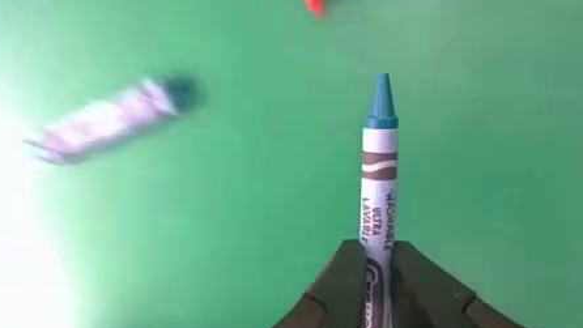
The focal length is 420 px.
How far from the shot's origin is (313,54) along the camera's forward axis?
0.648ft

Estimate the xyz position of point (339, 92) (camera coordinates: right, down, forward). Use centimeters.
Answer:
(2.2, -3.3, 19.5)

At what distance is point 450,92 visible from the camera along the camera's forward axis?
18.1 cm

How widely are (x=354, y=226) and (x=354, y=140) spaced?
0.133ft

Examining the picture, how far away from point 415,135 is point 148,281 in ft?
0.524

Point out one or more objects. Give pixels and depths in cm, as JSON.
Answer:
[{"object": "blue crayon", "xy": [377, 209], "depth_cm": 9.5}]

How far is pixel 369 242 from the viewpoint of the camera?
9.6cm

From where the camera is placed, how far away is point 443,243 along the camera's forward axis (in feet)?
0.610

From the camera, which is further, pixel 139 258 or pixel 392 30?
pixel 139 258

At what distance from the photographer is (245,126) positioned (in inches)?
8.29

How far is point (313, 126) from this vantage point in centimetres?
20.0

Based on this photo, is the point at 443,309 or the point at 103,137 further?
the point at 103,137

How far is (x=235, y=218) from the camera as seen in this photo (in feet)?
0.708

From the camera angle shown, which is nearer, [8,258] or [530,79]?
[530,79]

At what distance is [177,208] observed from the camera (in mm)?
225

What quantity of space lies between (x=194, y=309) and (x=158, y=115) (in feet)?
0.334

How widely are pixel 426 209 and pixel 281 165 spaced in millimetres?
72

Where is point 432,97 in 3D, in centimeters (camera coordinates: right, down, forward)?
(6.2, -3.0, 18.3)
